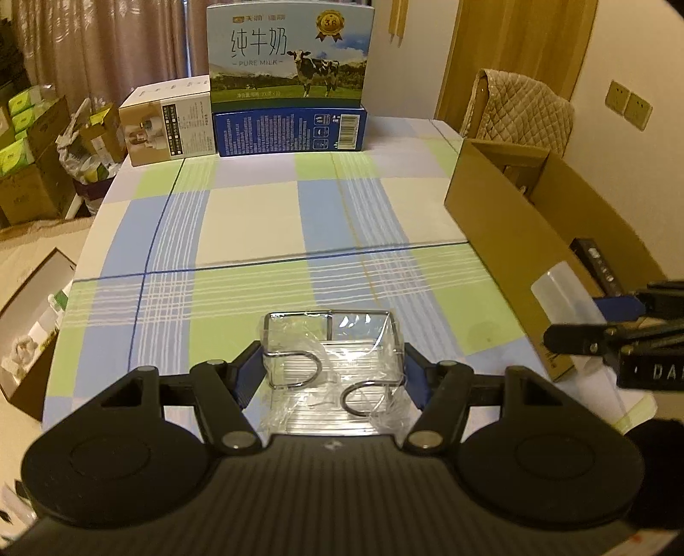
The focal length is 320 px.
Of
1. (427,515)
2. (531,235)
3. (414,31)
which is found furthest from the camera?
(414,31)

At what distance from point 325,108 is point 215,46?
8.89 inches

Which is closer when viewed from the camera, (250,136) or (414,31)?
(250,136)

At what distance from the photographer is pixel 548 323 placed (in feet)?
0.99

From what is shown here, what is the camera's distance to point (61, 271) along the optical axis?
0.57 metres

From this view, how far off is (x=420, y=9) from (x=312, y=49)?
0.59 m

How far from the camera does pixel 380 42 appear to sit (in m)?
1.05

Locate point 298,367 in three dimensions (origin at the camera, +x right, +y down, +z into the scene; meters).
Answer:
(-0.016, 0.044, 0.142)

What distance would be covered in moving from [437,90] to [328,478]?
91.3 centimetres

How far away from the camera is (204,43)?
1099 millimetres

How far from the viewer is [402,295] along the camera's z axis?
0.38 meters

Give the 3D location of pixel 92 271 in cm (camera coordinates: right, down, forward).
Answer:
(-33.7, 0.0, 35.3)

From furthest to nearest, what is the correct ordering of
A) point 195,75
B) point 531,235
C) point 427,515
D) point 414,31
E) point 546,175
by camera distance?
point 195,75, point 414,31, point 546,175, point 531,235, point 427,515

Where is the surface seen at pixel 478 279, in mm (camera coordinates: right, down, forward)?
(198, 10, 406)

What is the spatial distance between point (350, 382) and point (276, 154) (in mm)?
520

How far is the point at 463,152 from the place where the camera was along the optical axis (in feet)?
1.39

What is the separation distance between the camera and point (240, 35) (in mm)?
387

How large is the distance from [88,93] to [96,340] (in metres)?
1.59

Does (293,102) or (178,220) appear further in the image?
(293,102)

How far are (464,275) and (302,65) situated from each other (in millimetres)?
419

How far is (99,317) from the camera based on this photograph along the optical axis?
0.31 m

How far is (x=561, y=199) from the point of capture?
454 mm
